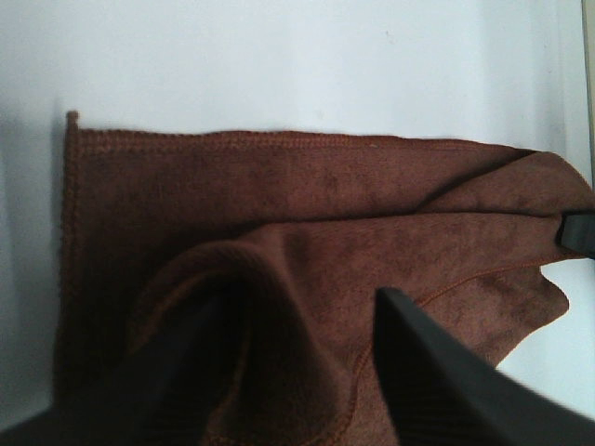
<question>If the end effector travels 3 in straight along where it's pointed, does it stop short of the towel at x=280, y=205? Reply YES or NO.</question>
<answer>NO</answer>
